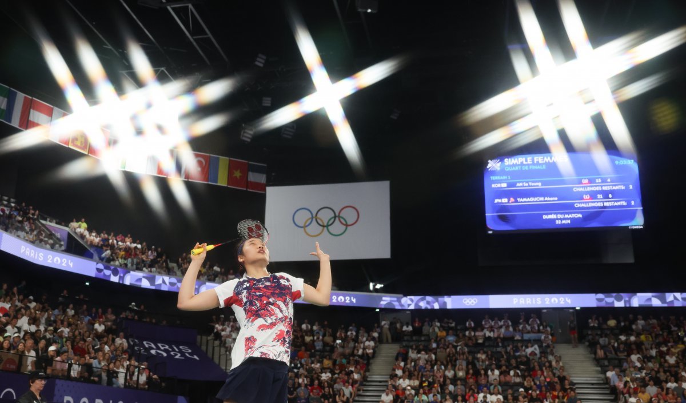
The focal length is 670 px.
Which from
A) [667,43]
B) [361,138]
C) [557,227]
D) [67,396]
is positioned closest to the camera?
[67,396]

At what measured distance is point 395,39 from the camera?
74.1 feet

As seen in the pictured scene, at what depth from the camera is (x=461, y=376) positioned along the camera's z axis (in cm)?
2384

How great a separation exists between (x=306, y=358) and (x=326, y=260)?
73.6ft

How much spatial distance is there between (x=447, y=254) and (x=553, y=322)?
569 centimetres

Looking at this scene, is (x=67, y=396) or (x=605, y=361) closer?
(x=67, y=396)

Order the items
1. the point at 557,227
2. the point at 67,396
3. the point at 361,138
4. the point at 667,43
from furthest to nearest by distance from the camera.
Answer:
the point at 361,138
the point at 557,227
the point at 667,43
the point at 67,396

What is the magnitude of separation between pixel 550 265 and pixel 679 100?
8999 millimetres

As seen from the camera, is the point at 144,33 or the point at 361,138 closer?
the point at 144,33

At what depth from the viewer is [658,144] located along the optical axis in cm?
2948

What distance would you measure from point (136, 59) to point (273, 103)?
627cm

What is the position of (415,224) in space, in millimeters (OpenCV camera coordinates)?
(3587, 1125, 32875)

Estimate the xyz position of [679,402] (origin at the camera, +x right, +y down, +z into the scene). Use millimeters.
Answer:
(10032, 5984, 19922)

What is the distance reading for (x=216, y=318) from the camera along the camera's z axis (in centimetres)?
3050

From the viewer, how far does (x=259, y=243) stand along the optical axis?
441 centimetres

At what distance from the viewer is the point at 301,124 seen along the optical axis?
30625mm

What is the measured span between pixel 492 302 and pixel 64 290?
1755cm

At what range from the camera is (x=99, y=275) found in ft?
80.7

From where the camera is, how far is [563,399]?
21.0 meters

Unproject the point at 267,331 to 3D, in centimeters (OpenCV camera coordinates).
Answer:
(-46, 79, 407)

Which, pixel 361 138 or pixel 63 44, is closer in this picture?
pixel 63 44

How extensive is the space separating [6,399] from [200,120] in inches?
713

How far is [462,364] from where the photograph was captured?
24328 millimetres
